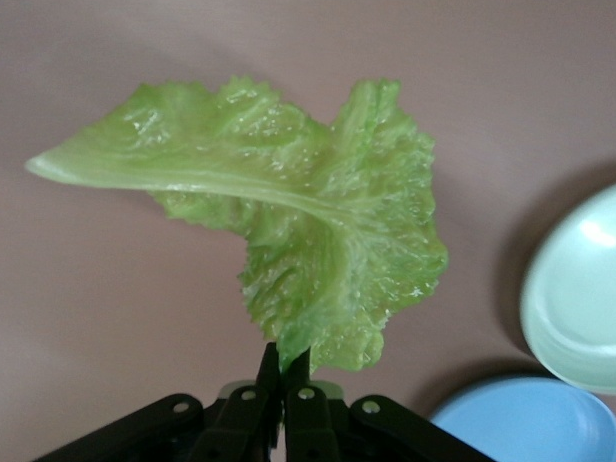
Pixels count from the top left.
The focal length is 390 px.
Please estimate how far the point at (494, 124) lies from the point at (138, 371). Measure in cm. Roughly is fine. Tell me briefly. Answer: Close to 38 centimetres.
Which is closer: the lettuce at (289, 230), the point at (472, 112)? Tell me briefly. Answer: Should be the lettuce at (289, 230).
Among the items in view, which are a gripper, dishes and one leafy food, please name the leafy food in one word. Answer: Lettuce
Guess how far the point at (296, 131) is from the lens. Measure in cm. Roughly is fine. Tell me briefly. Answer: Its depth is about 15 centimetres.
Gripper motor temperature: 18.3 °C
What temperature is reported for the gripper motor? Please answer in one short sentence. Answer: The reported gripper motor temperature is 18.3 °C.
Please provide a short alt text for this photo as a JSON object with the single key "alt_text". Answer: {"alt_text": "A black gripper holding a green lettuce leaf above a plain surface, with two dishes at the right."}
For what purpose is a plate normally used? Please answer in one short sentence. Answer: A plate is normally used for serving or holding food.
